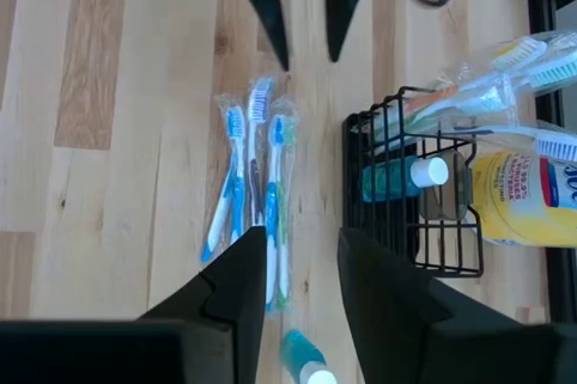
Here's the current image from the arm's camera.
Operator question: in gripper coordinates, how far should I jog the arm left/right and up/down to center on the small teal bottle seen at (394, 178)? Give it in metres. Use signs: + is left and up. -0.102, -0.067
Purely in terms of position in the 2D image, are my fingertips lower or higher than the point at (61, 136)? lower
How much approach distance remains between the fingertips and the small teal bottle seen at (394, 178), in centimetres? 22.4
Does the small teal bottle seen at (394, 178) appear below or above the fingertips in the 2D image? above
